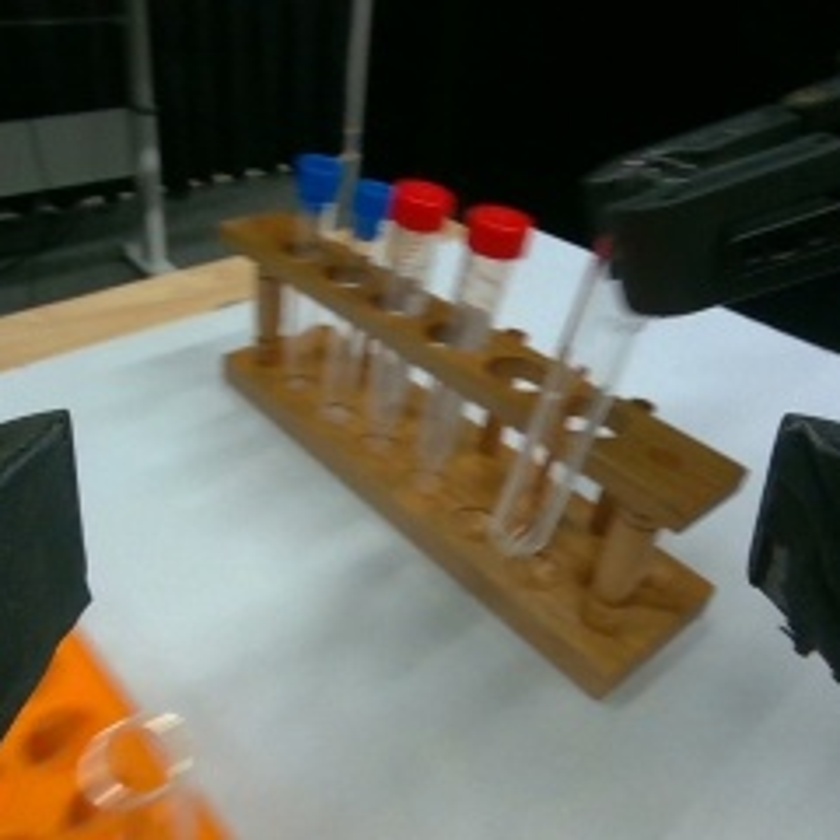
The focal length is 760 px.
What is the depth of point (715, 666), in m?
0.268
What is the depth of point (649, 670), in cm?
26.5
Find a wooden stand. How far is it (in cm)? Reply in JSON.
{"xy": [596, 600], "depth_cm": 25.4}
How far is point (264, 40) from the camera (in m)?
2.309
